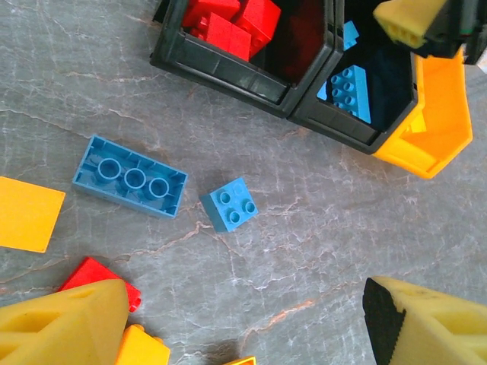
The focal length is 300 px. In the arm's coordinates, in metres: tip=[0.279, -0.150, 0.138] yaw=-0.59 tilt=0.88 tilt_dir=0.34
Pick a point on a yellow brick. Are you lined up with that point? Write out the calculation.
Yellow brick: pixel (29, 207)
Where the gripper would land if it went straight down: (132, 271)
Gap right in the picture: about -0.060 m
Gap up in the picture: about 0.034 m
Picture right, in the arm's axes = (cos(yaw), sin(yaw)) = (cos(-0.59), sin(-0.59)) = (0.831, -0.556)
Picture up, in the arm's axes = (-sin(yaw), cos(yaw)) = (0.556, 0.831)
Move = gap right * picture right + gap up * picture up = -0.060 * (0.831, -0.556) + 0.034 * (0.556, 0.831) = (-0.031, 0.062) m
New position = tip + move = (0.279, -0.150) + (-0.031, 0.062) = (0.248, -0.088) m
Distance to move = sqrt((-0.031)^2 + 0.062^2) = 0.069 m
Lined up (within 0.02 m)? 0.069 >= 0.02, so no
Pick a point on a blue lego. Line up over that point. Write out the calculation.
Blue lego: pixel (229, 205)
Where the gripper would land if it went straight down: (132, 271)
Gap right in the picture: about 0.062 m
Gap up in the picture: about 0.045 m
Picture right, in the arm's axes = (cos(yaw), sin(yaw)) = (cos(-0.59), sin(-0.59)) = (0.831, -0.556)
Picture up, in the arm's axes = (-sin(yaw), cos(yaw)) = (0.556, 0.831)
Move = gap right * picture right + gap up * picture up = 0.062 * (0.831, -0.556) + 0.045 * (0.556, 0.831) = (0.077, 0.003) m
New position = tip + move = (0.279, -0.150) + (0.077, 0.003) = (0.356, -0.147) m
Distance to move = sqrt(0.077^2 + 0.003^2) = 0.077 m
Lined up already (within 0.02 m)? 0.077 >= 0.02, so no
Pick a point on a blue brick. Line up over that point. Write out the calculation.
Blue brick: pixel (348, 84)
Where the gripper would land if it went straight down: (132, 271)
Gap right in the picture: about 0.203 m
Gap up in the picture: about 0.183 m
Picture right, in the arm's axes = (cos(yaw), sin(yaw)) = (cos(-0.59), sin(-0.59)) = (0.831, -0.556)
Picture up, in the arm's axes = (-sin(yaw), cos(yaw)) = (0.556, 0.831)
Move = gap right * picture right + gap up * picture up = 0.203 * (0.831, -0.556) + 0.183 * (0.556, 0.831) = (0.270, 0.039) m
New position = tip + move = (0.279, -0.150) + (0.270, 0.039) = (0.549, -0.111) m
Distance to move = sqrt(0.270^2 + 0.039^2) = 0.273 m
Lined up already (within 0.02 m)? 0.273 >= 0.02, so no
